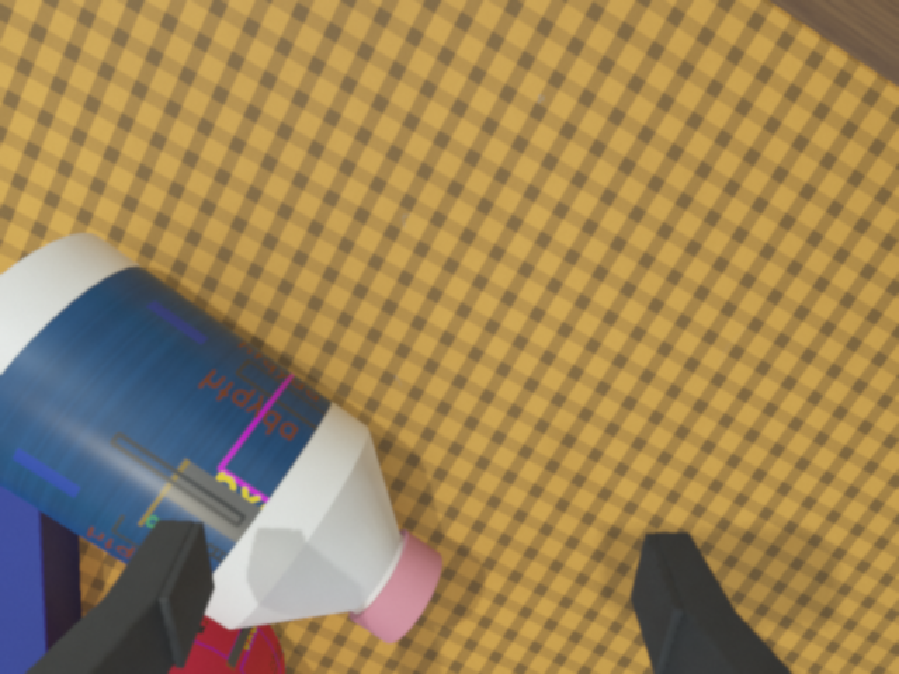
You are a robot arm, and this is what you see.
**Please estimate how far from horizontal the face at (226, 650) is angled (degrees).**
90

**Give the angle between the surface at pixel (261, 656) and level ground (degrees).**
90

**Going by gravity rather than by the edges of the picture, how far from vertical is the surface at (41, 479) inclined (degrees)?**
73

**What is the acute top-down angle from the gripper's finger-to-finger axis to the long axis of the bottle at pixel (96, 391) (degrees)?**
36

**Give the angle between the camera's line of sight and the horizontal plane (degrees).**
77

